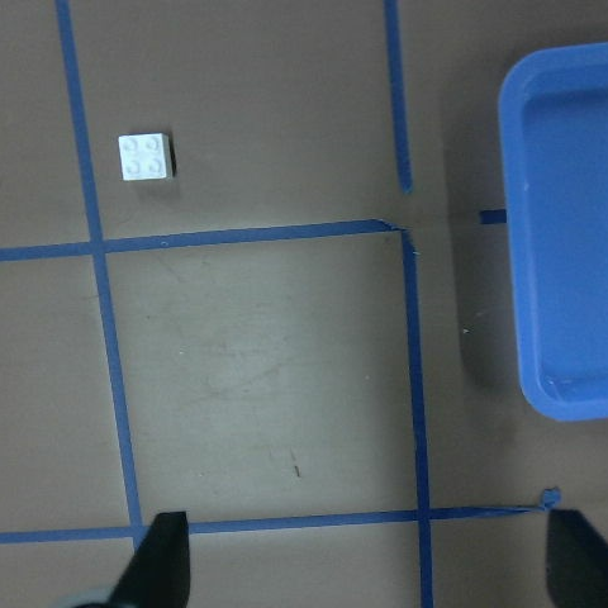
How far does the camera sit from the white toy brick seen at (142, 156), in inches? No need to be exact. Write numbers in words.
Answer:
seventeen inches
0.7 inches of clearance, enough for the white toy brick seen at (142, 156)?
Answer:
no
